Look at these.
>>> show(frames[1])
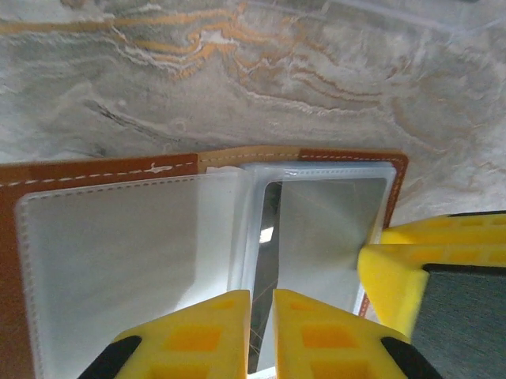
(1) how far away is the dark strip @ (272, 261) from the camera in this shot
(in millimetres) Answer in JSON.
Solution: {"value_mm": 111}
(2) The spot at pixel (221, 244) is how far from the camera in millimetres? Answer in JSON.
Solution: {"value_mm": 102}
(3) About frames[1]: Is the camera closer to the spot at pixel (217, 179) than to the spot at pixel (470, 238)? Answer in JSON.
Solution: {"value": true}
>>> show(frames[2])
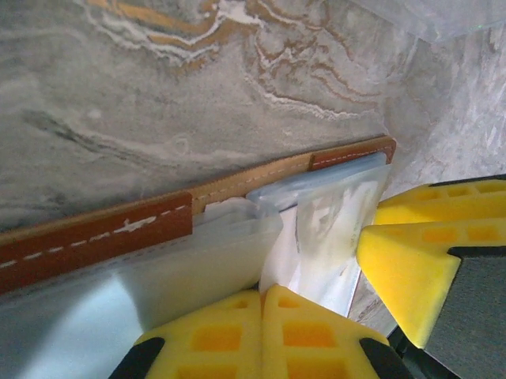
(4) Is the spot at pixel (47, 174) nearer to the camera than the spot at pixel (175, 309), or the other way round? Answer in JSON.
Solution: {"value": "spot at pixel (47, 174)"}
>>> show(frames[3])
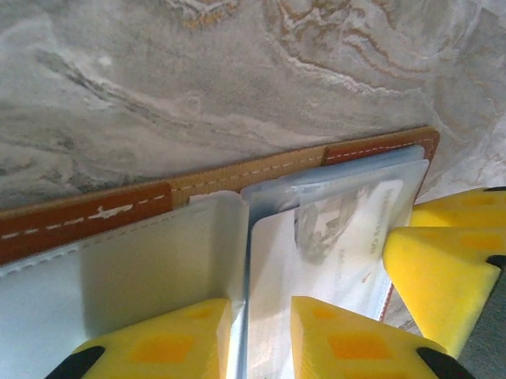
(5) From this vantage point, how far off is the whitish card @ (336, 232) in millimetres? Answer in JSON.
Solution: {"value_mm": 98}
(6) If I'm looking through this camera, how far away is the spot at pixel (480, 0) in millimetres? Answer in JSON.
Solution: {"value_mm": 102}
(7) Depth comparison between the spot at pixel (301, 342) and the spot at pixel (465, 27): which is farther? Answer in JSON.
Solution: {"value": "spot at pixel (465, 27)"}
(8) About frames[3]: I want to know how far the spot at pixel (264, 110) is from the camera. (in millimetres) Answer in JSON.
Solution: {"value_mm": 75}
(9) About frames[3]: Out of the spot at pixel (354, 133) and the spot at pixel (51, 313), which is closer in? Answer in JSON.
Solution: {"value": "spot at pixel (51, 313)"}
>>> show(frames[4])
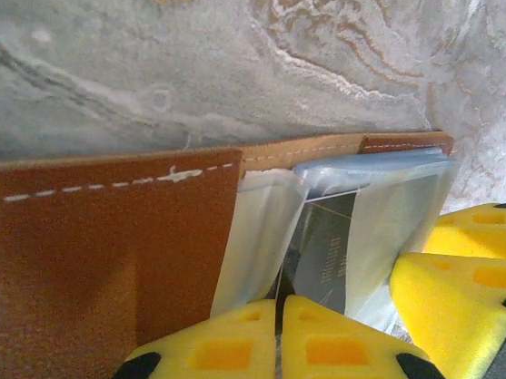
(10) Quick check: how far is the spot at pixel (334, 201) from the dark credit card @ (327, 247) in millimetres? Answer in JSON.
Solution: {"value_mm": 13}
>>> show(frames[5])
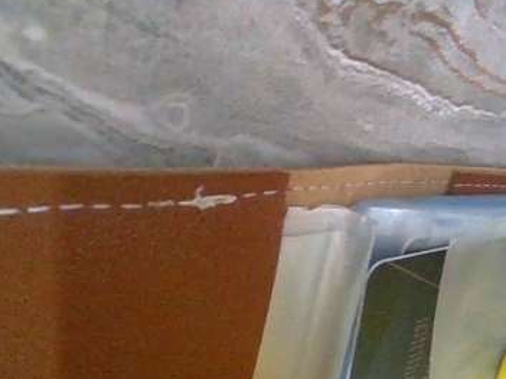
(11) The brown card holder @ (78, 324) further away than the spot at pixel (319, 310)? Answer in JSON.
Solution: {"value": false}
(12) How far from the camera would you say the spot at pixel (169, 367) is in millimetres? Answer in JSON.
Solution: {"value_mm": 69}
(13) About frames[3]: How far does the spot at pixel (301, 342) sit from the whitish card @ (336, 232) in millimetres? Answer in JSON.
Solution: {"value_mm": 35}
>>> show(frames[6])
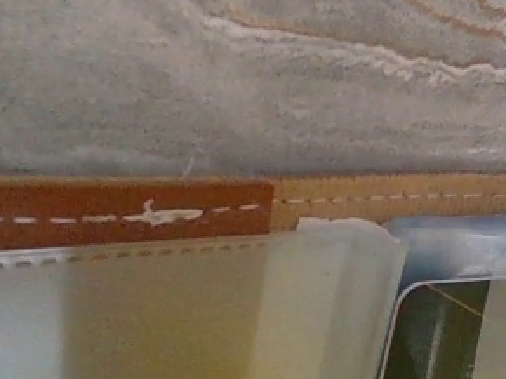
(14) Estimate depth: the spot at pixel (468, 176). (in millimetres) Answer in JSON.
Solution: {"value_mm": 90}
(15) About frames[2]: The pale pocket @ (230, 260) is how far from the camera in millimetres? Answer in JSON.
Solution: {"value_mm": 74}
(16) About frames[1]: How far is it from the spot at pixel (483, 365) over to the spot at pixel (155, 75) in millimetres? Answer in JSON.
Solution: {"value_mm": 126}
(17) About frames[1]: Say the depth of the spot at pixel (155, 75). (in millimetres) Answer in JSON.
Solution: {"value_mm": 85}
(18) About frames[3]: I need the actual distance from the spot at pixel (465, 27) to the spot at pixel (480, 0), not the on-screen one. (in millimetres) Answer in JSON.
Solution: {"value_mm": 8}
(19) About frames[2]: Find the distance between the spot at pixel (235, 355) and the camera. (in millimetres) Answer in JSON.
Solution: {"value_mm": 57}
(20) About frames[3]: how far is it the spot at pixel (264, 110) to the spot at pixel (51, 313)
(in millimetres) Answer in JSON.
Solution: {"value_mm": 58}
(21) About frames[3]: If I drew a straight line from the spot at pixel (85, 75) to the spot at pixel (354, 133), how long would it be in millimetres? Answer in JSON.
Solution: {"value_mm": 71}
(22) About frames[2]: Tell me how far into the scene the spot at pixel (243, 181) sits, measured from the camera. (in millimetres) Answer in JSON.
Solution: {"value_mm": 75}
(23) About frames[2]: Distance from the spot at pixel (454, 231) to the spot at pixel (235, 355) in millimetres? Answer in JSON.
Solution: {"value_mm": 83}
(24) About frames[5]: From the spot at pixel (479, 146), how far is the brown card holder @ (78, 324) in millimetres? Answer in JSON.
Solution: {"value_mm": 81}
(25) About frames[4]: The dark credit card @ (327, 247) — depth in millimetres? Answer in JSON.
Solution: {"value_mm": 90}
